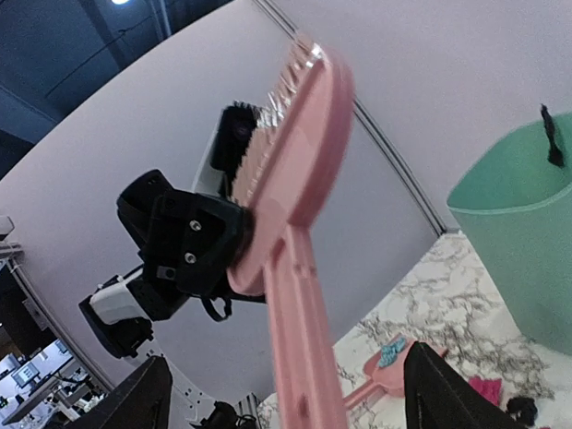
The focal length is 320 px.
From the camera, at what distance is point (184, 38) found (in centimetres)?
78.4

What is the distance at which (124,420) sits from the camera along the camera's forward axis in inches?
2.43

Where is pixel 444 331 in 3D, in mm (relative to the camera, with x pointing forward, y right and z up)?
(528, 302, -222)

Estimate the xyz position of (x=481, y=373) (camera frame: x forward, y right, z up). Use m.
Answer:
(0.383, 0.301, -0.242)

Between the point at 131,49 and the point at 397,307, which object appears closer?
the point at 397,307

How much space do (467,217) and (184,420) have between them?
55.6 centimetres

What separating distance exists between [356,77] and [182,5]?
295.0 cm

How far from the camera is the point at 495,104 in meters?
0.481

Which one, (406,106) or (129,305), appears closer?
(129,305)

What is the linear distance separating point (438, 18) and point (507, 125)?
0.771ft

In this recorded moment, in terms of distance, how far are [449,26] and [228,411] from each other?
84.5 cm

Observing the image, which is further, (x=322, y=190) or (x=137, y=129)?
(x=137, y=129)

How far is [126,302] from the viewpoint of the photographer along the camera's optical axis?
1.195ft

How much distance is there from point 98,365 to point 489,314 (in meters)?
0.934

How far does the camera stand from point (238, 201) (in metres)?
0.201

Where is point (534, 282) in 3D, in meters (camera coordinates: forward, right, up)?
(0.276, 0.280, -0.077)

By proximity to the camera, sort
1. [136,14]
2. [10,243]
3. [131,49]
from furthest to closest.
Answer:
[131,49]
[136,14]
[10,243]

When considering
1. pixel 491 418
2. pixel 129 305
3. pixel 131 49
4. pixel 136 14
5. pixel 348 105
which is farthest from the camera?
pixel 131 49

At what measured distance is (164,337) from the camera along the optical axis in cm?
73.3

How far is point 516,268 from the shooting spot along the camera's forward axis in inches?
11.62

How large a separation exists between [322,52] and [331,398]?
0.370ft

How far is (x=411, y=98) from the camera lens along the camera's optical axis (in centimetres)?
67.6

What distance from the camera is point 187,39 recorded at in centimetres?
78.6
